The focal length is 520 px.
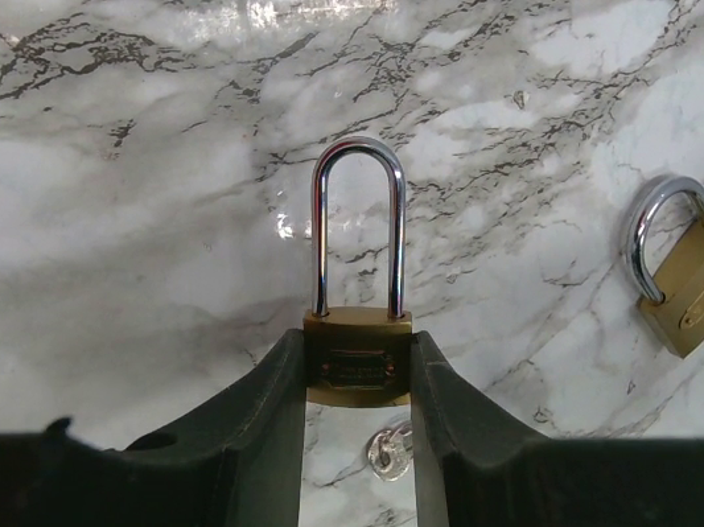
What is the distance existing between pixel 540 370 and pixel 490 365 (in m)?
0.034

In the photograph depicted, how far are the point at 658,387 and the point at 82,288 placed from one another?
11.81 inches

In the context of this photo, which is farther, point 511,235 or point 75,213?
point 511,235

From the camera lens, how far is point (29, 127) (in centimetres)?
12.5

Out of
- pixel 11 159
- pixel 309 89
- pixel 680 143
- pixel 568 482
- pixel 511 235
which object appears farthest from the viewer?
pixel 680 143

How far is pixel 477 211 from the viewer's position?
0.192 meters

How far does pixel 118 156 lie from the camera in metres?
0.135

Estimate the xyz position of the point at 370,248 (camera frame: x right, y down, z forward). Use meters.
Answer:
(0.006, -0.005, 0.176)

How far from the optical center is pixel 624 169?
22.1 centimetres

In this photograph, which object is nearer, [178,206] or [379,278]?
[178,206]

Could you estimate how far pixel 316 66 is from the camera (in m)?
0.150

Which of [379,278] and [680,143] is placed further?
[680,143]

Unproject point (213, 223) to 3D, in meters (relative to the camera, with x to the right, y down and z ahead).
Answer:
(-0.039, -0.011, 0.150)

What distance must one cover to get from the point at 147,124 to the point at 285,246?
0.168 feet

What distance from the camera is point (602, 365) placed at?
257 mm

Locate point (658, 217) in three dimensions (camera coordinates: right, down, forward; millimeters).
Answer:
(149, -23, 243)

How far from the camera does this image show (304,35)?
0.146m

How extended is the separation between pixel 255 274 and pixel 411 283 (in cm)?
5.8

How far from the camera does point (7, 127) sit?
0.123 m

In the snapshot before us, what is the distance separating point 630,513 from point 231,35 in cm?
14.1

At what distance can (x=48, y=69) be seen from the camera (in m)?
0.124

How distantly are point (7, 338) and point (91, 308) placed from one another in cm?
2.0

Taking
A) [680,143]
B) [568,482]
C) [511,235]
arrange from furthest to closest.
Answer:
[680,143] > [511,235] > [568,482]
